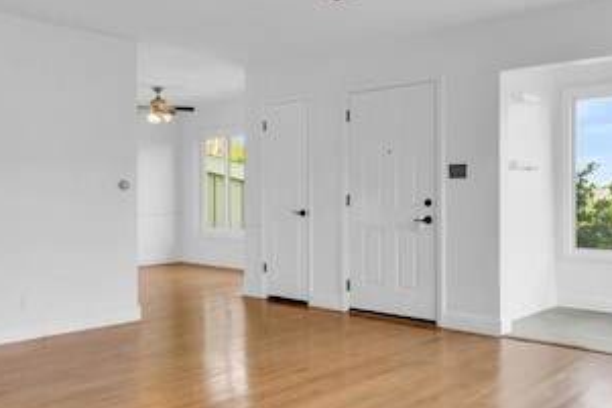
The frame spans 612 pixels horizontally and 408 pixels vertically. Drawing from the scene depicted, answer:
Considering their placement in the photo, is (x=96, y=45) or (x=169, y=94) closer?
(x=96, y=45)

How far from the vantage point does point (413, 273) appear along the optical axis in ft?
20.0

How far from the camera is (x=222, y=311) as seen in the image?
262 inches

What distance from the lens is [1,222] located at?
524 cm

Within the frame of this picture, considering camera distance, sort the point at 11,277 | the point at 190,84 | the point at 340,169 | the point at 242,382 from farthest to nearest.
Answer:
the point at 190,84 → the point at 340,169 → the point at 11,277 → the point at 242,382

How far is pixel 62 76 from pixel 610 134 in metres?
5.09

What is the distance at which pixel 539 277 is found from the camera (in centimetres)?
654

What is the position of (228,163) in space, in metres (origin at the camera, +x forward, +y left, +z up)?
(10.72, 1.25, 0.63)

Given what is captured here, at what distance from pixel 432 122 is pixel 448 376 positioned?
2.56 meters

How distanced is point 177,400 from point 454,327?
2892 mm

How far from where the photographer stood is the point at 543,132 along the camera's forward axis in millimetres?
6563

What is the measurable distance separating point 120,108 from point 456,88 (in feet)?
9.80

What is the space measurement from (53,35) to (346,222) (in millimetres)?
3131

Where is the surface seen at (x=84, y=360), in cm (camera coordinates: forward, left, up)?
(466, 160, -113)

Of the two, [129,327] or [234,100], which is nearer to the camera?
[129,327]

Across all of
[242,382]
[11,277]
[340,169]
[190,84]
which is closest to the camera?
[242,382]

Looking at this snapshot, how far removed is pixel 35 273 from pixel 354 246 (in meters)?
2.97

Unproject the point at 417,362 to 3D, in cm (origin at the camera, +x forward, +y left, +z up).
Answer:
(461, -78, -112)

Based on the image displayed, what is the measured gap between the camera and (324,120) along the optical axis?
6833mm

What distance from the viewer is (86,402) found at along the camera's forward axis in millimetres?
3661

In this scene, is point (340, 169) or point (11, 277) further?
point (340, 169)

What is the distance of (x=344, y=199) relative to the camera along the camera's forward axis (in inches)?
261

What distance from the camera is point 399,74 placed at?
6216 millimetres
